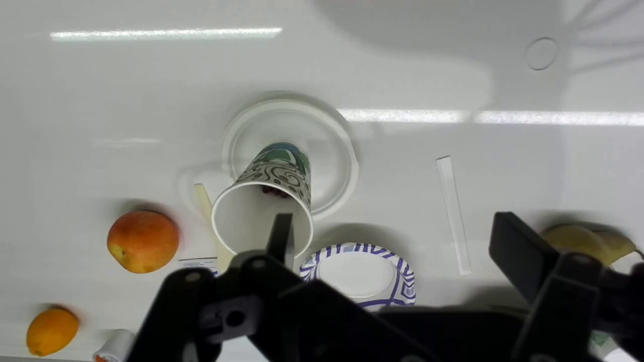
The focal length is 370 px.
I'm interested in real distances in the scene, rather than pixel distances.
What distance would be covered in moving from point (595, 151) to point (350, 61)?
266 millimetres

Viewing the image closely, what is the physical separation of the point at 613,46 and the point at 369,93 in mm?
215

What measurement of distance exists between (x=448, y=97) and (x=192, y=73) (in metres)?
0.255

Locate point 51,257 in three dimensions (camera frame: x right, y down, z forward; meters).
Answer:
(-0.388, 0.106, 0.526)

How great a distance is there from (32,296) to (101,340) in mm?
127

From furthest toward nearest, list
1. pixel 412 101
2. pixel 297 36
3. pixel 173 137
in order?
pixel 173 137 → pixel 412 101 → pixel 297 36

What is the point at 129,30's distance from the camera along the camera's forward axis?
13.98 inches

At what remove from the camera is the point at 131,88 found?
0.385 m

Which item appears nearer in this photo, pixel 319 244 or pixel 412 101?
pixel 412 101

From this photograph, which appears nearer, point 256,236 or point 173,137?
point 256,236

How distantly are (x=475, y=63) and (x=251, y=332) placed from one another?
0.321 m

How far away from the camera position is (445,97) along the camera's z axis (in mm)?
362

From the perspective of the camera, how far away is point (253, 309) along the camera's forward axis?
0.377 feet

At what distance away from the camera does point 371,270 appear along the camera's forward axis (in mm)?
485

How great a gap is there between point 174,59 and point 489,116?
0.317m

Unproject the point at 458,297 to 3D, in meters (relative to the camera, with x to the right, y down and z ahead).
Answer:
(0.182, 0.155, 0.501)

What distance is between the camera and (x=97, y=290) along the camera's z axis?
1.819 feet

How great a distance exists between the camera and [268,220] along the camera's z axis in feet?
1.257

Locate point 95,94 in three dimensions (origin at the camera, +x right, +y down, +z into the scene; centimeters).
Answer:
(-24.3, -9.5, 39.2)

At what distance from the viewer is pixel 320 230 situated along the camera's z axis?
0.461 meters

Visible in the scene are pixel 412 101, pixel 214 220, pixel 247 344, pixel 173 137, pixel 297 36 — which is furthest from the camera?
pixel 247 344

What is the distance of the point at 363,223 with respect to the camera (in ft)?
1.478

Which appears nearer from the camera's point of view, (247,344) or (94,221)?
(94,221)
